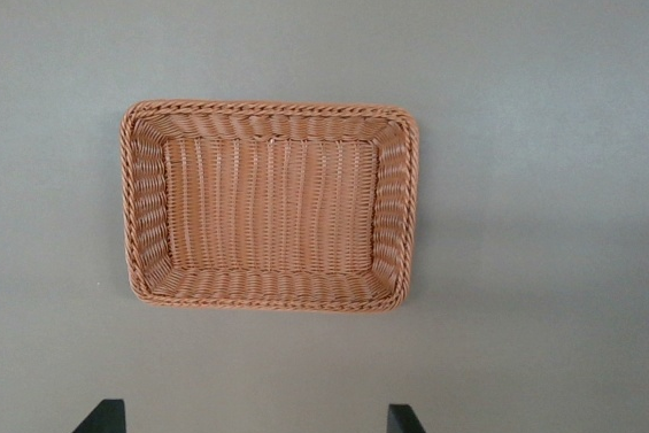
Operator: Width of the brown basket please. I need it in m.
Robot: About 0.24 meters
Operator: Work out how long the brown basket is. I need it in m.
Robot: About 0.34 meters
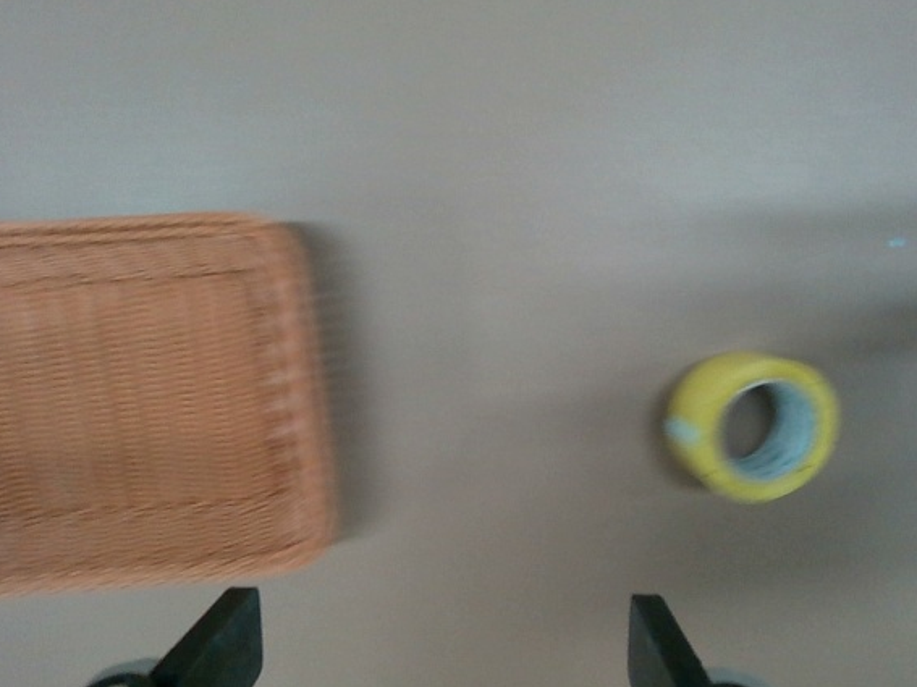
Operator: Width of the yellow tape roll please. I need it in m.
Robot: About 0.13 meters
